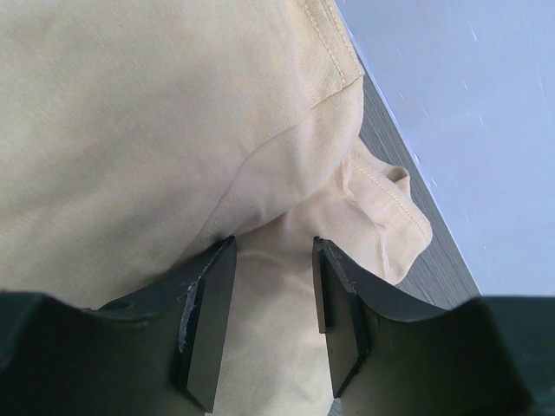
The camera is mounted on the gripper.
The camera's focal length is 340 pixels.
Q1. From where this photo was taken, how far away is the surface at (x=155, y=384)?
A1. 66 mm

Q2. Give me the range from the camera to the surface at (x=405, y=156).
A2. 241 mm

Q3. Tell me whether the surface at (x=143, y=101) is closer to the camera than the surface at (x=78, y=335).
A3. no

